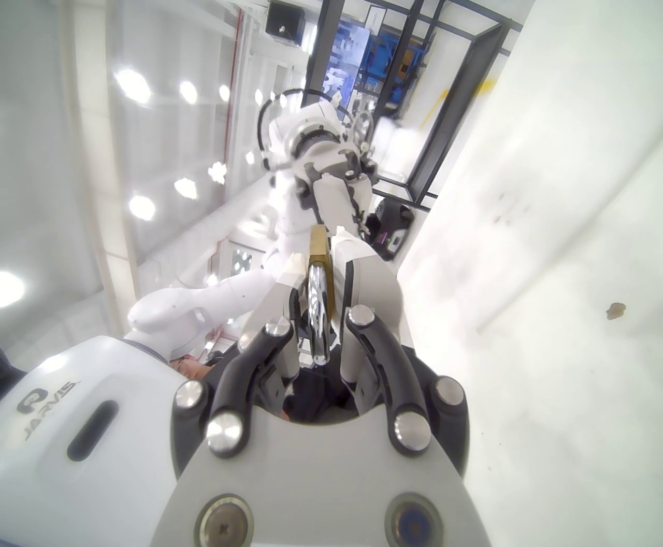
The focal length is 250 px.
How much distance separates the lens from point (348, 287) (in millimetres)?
106

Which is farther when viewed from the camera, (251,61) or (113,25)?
(251,61)

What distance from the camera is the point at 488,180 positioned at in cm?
37.7

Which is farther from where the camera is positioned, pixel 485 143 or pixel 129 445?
pixel 485 143

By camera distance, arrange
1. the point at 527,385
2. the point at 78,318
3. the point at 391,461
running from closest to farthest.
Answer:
1. the point at 391,461
2. the point at 527,385
3. the point at 78,318

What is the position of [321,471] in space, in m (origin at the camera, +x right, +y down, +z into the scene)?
(-0.002, 0.045, 0.052)

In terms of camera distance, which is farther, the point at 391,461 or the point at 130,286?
the point at 130,286

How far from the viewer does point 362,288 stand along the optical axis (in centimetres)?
10.3

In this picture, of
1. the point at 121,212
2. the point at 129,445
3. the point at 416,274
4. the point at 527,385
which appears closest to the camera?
the point at 527,385

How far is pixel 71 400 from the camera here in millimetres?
260

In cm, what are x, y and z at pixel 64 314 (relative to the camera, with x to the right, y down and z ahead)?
(-444.5, 84.0, 385.4)

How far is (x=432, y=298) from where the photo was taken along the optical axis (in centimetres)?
43.9

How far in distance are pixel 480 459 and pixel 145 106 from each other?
16.585 feet

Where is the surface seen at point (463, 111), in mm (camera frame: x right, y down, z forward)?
(582, -666, 1051)

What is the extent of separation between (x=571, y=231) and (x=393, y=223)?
91.80 inches

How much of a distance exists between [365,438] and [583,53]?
44.1 cm

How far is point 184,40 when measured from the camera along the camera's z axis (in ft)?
11.70

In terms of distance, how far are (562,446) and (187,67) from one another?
18.110 ft

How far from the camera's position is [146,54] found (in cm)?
318.9

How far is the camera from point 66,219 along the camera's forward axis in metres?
3.37

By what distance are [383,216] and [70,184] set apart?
4.33 meters

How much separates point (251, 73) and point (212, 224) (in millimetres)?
3153

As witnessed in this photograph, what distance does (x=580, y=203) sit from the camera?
0.719 feet
